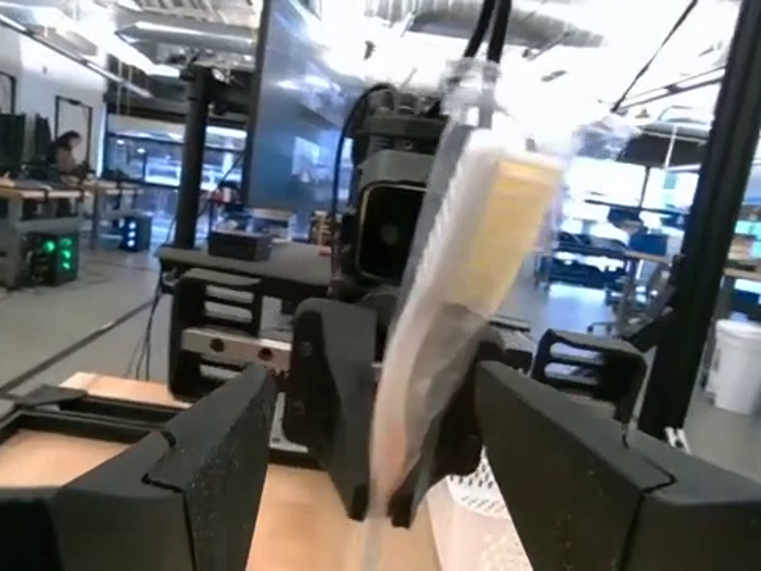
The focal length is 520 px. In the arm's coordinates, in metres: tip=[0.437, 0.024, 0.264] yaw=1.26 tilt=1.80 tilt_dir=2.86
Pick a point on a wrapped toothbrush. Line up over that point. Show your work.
Wrapped toothbrush: at (454, 286)
Going straight down, the gripper lands at: (370, 380)
Gap right in the image: about 0.012 m
Gap up in the image: about -0.012 m, ignoring height (the point only appears above the landing spot because of the viewpoint)
Image right, in the arm's axes = (cos(yaw), sin(yaw)) = (cos(1.26), sin(1.26)) = (0.306, 0.952)
Image up, in the arm's axes = (-sin(yaw), cos(yaw)) = (-0.952, 0.306)
Move = gap right * image right + gap up * image up = 0.012 * (0.306, 0.952) + (-0.012) * (-0.952, 0.306) = (0.015, 0.008) m
Target = tip + move = (0.437, 0.024) + (0.015, 0.008) = (0.452, 0.032) m
Distance to move = sqrt(0.015^2 + 0.008^2) = 0.017 m
Lined up before moving (within 0.02 m)? 0.017 < 0.02, so yes
